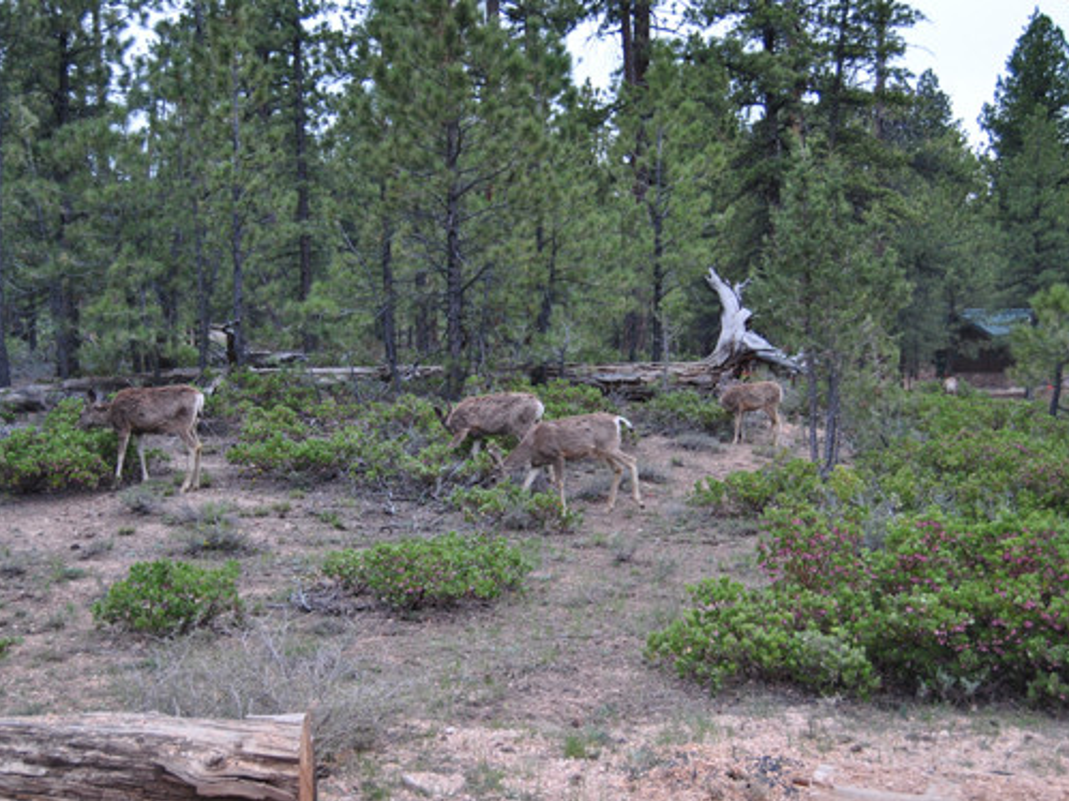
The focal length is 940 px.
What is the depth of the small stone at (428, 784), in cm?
485.5
